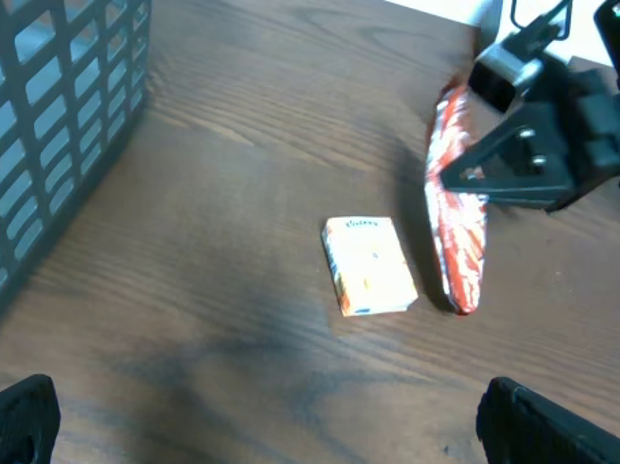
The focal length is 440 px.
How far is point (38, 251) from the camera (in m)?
0.288
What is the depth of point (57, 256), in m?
0.305
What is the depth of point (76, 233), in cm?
31.7
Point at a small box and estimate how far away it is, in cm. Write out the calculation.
Position in the image: (374, 280)
Edges: (357, 217), (381, 312)
Apparent size = √((381 - 357)² + (312 - 217)²) = 98 px
Actual size ≈ 7.6 cm
Depth = focal length · actual size / apparent size = 440 · 7.6 / 98 = 34.1 cm
